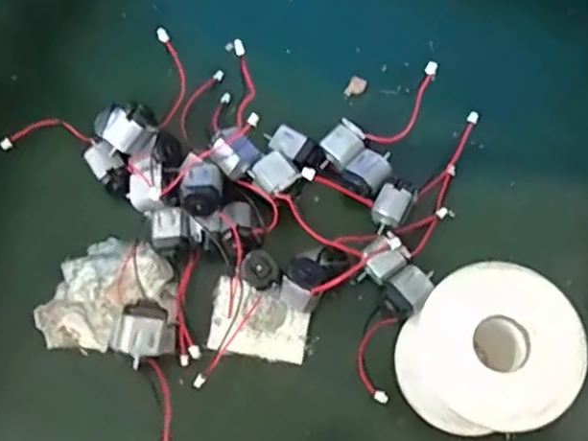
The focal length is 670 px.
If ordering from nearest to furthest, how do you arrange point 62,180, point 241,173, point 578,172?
point 241,173 < point 578,172 < point 62,180

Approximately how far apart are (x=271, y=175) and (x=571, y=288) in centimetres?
15.7

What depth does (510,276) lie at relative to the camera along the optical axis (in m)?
0.268

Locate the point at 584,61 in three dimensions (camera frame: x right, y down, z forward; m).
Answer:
(0.161, -0.088, 0.372)

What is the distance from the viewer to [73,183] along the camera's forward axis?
46.8 centimetres

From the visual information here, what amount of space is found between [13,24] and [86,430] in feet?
1.024

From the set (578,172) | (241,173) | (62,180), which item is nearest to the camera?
(241,173)

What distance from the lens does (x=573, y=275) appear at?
33.2 centimetres

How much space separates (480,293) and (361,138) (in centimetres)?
10.9

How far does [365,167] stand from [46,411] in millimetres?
332

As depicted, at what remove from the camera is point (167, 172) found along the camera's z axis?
1.039ft

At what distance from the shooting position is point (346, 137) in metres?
0.340

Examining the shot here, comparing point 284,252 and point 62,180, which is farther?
point 62,180

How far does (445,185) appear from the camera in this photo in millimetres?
341

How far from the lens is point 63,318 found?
322 millimetres

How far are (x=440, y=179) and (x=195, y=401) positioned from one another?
269mm

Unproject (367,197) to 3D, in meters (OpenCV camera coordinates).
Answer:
(0.036, -0.012, 0.331)

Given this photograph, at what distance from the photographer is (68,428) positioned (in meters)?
0.518

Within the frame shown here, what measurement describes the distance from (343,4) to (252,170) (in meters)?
0.127

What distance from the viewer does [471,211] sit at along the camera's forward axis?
13.56 inches

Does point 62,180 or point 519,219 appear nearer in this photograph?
point 519,219

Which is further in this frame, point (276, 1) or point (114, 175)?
point (276, 1)

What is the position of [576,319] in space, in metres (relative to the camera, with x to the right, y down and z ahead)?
(0.109, 0.038, 0.260)
